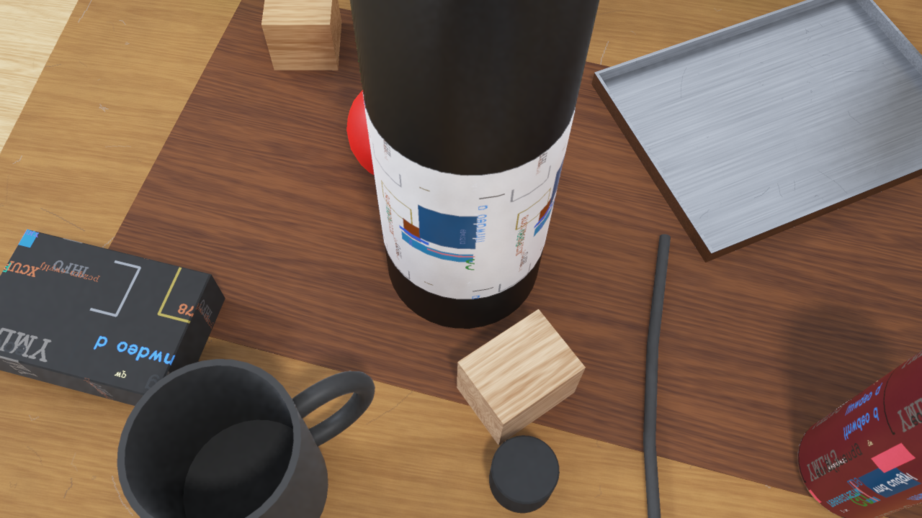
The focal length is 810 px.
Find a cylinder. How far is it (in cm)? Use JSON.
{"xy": [524, 473], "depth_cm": 39.0}
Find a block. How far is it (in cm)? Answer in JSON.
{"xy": [302, 34], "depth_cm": 50.4}
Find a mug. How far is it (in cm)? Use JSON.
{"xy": [233, 443], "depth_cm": 41.6}
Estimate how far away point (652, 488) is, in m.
0.406
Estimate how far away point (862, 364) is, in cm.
44.5
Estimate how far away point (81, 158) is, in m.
0.500
